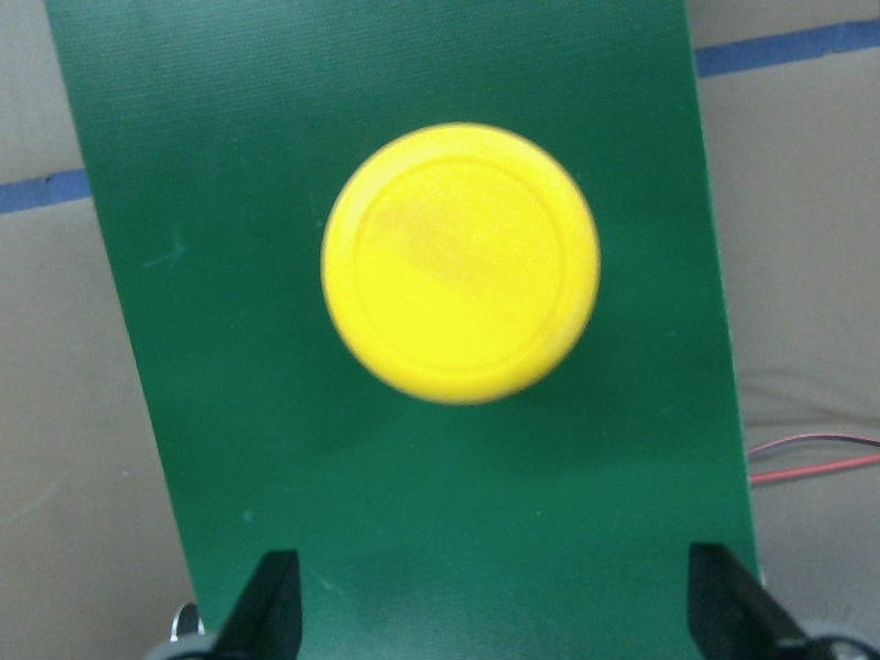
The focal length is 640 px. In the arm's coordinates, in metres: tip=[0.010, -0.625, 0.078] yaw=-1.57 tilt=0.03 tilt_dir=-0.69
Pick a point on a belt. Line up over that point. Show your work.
Belt: at (495, 618)
Going straight down, the gripper lands at: (486, 544)
Gap right in the picture: about 0.002 m
Gap up in the picture: about -0.021 m
Picture right, in the arm's axes = (cos(yaw), sin(yaw)) = (cos(-1.57), sin(-1.57)) = (0.001, -1.000)
Picture up, in the arm's axes = (-sin(yaw), cos(yaw)) = (1.000, 0.001)
Move = gap right * picture right + gap up * picture up = 0.002 * (0.001, -1.000) + (-0.021) * (1.000, 0.001) = (-0.021, -0.002) m
Target = tip + move = (0.010, -0.625) + (-0.021, -0.002) = (-0.011, -0.627) m
Length of the move = sqrt((-0.021)^2 + (-0.002)^2) = 0.021 m
Lined up before moving (within 0.02 m)? 0.021 >= 0.02, so no
